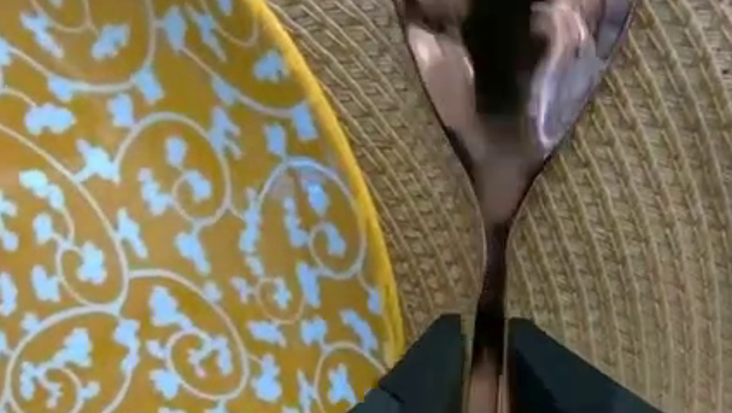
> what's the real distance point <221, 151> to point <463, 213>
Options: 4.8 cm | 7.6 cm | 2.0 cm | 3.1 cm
4.8 cm
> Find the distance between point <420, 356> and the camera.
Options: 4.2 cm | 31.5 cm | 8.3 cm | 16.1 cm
8.3 cm
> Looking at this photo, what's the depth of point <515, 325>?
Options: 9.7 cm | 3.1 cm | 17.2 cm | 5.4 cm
9.7 cm
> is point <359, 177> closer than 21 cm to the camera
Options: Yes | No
Yes
